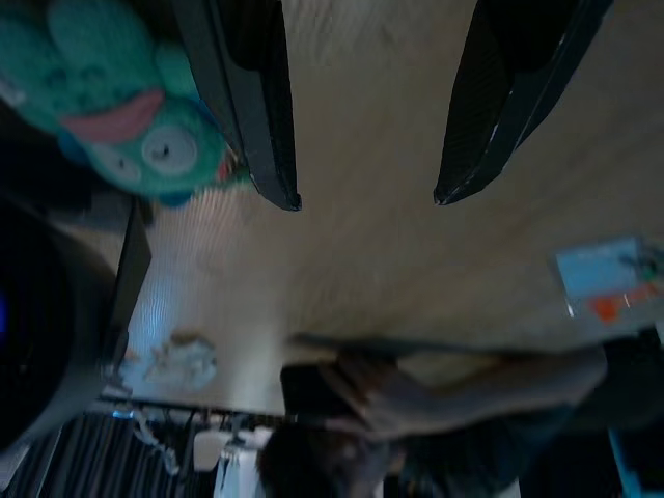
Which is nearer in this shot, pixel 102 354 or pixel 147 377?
pixel 102 354

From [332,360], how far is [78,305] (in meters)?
0.455

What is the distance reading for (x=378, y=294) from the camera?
410mm

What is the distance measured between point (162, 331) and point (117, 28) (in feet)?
1.460

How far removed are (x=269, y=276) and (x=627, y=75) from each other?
0.293m

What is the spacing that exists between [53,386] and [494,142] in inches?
8.50

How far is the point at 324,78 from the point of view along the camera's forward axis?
7.73 inches

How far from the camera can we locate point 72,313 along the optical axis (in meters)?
0.204

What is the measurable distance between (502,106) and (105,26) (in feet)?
0.481

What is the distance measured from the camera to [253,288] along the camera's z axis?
0.410 m

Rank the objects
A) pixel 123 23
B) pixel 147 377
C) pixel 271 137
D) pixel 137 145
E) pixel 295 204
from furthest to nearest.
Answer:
pixel 147 377 → pixel 137 145 → pixel 123 23 → pixel 295 204 → pixel 271 137

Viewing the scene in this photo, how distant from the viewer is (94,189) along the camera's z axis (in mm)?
267

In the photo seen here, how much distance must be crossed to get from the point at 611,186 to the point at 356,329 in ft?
1.030

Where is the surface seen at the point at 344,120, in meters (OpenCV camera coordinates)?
(0.008, -0.073, 0.219)

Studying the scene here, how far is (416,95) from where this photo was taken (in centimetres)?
20.3

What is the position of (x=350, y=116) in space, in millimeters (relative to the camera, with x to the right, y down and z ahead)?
(10, -74, 216)

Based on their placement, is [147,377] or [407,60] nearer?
[407,60]

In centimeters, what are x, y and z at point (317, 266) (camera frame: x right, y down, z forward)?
(-1.1, 0.6, 36.3)

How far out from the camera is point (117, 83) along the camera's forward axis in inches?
6.38

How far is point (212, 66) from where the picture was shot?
6.6cm

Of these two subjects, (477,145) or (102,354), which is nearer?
(477,145)

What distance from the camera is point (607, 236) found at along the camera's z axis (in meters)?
0.303

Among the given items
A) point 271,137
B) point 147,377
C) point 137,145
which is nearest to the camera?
point 271,137
